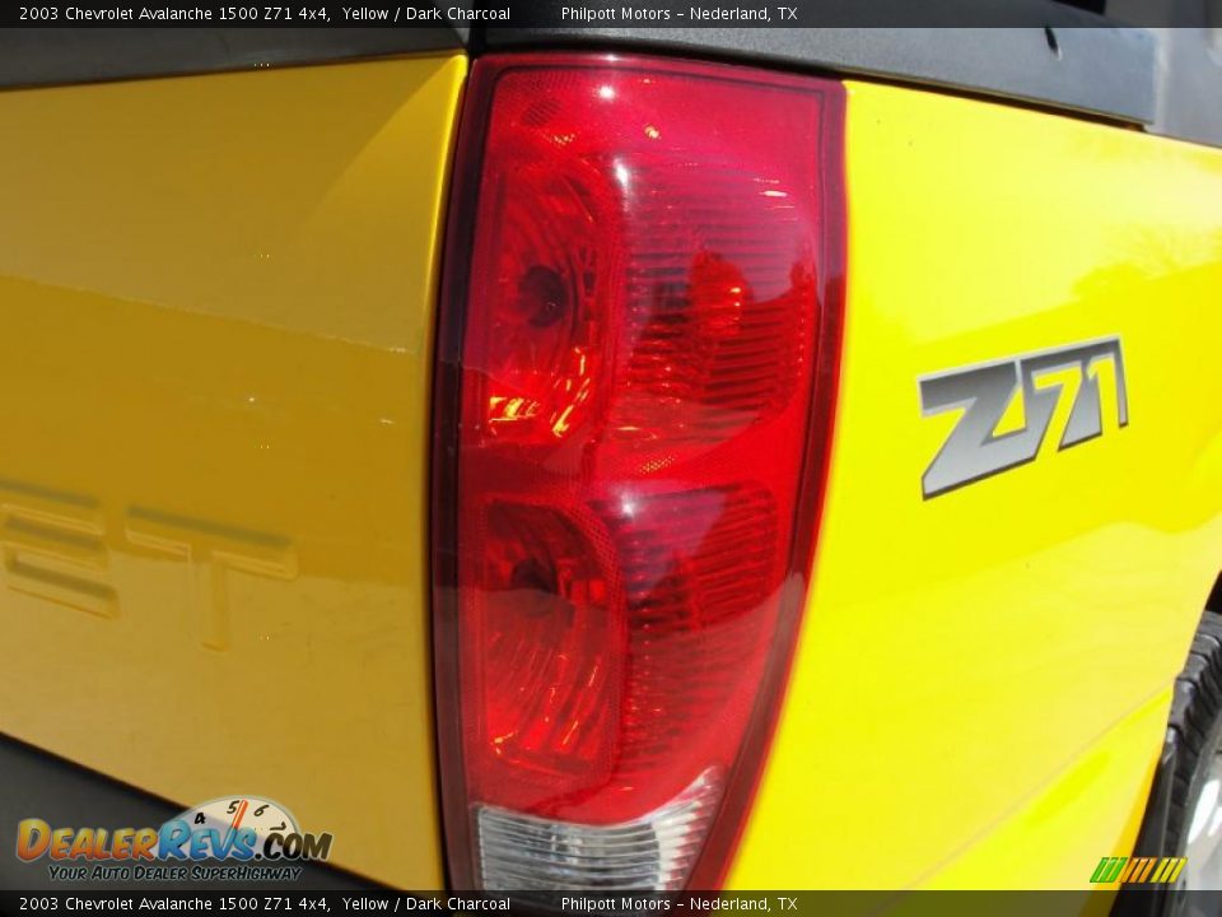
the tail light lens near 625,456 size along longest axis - 44.4cm
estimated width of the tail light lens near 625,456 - 20.3cm
